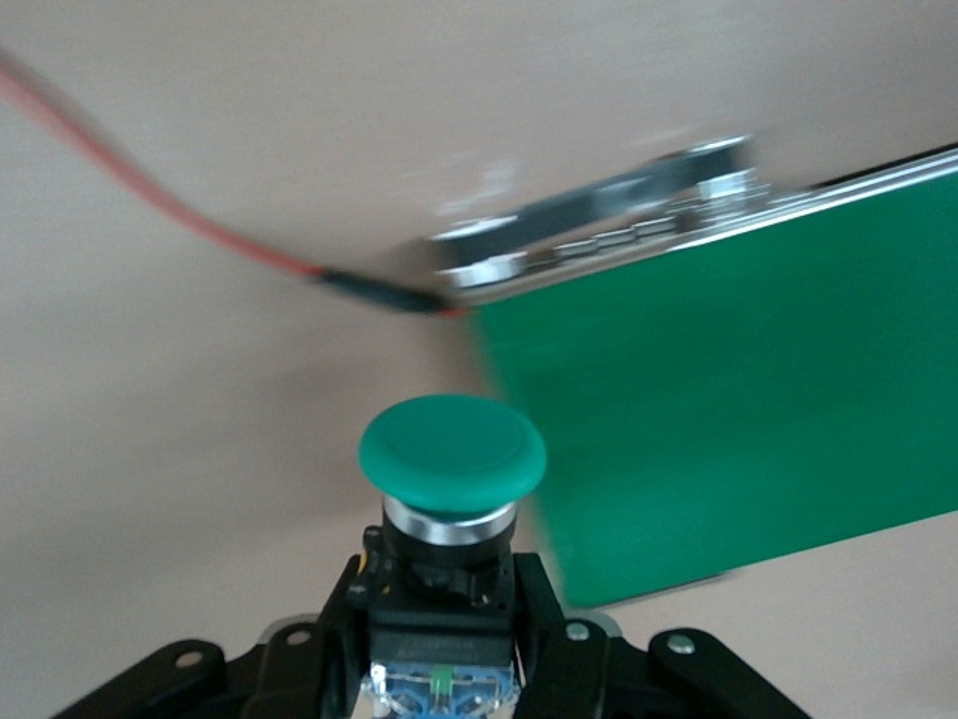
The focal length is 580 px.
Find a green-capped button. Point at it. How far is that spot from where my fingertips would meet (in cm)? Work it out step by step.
Where the fingertips would meet: at (447, 585), depth ≈ 16.4 cm
Green-capped button: at (443, 453), depth ≈ 11.9 cm
Forward = object depth − fingertip depth = 11.9 − 16.4 = -4.5 cm
Right of the fingertips ≈ 0.2 cm
Down from the fingertips ≈ -4.4 cm
Total distance = √(forward² + right² + down²) = √((-4.5)² + 0.2² + (-4.4)²) = 6.3 cm
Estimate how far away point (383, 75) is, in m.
0.237
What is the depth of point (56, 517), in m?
0.304
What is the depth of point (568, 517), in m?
0.242
